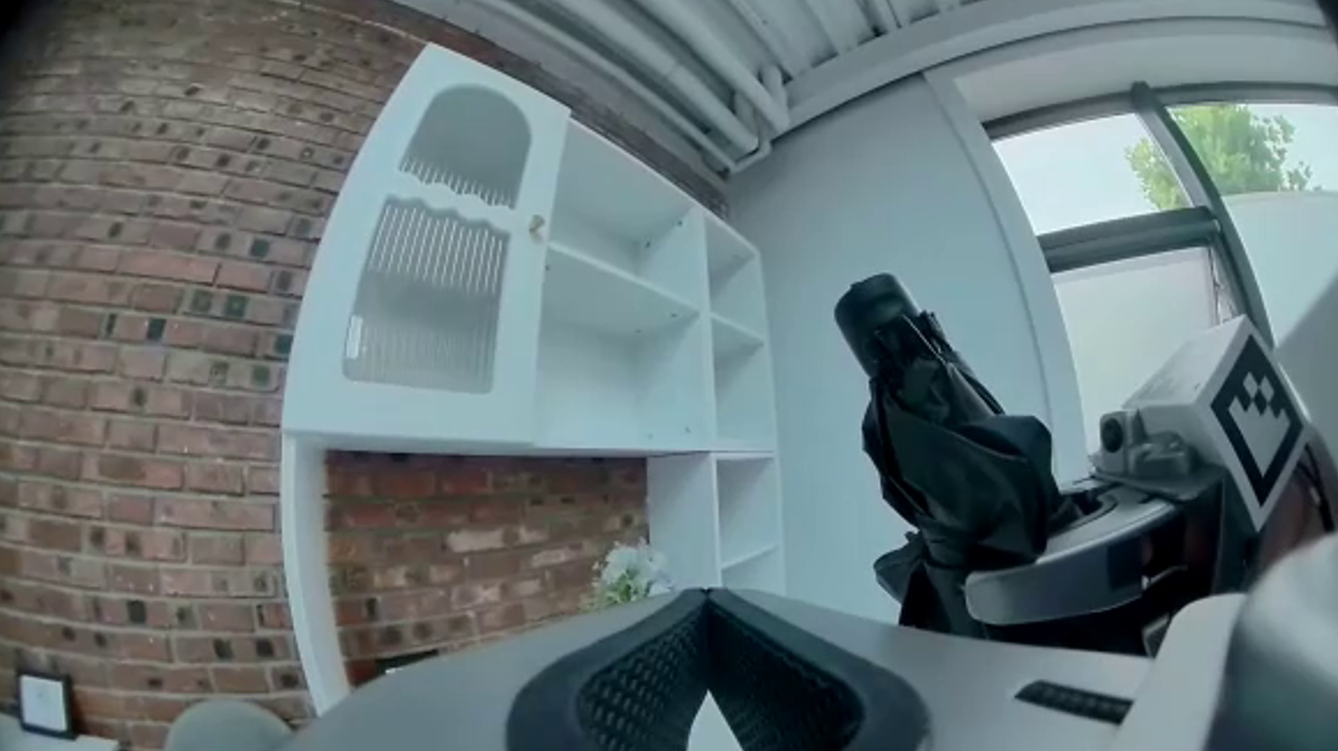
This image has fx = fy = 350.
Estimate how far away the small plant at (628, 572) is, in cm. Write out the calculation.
Real size ≈ 13.5 cm
Edges: (594, 580), (664, 565)
Size in the image = √((664 − 594)² + (580 − 565)²) = 72 px
Distance from the camera = focal length × real size / size in the image = 350 × 13.5 / 72 = 65.6 cm
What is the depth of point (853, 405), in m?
1.106
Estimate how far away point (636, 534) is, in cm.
94.5
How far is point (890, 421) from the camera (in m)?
0.144
